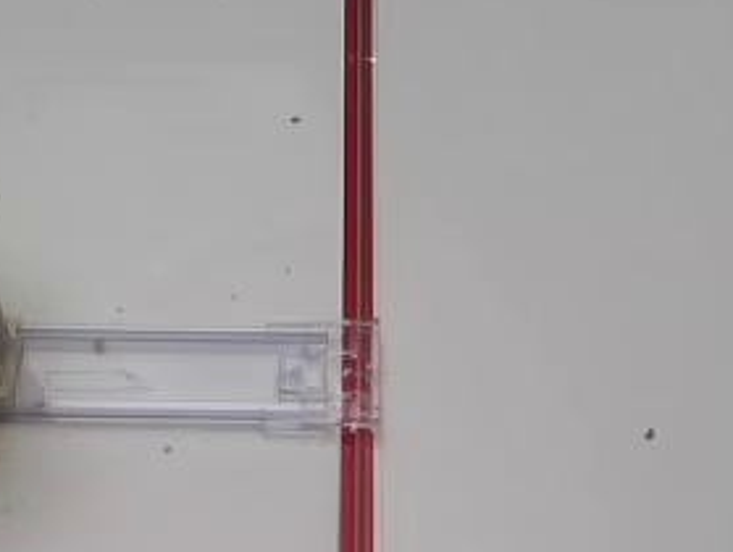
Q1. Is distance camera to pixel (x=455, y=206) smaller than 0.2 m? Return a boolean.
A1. False

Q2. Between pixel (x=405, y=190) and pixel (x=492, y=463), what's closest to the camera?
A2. Pixel (x=492, y=463).

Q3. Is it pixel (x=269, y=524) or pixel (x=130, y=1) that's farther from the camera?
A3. Pixel (x=130, y=1).

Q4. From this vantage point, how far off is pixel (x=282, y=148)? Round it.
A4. 0.46 m.

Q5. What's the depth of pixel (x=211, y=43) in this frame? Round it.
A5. 0.49 m.

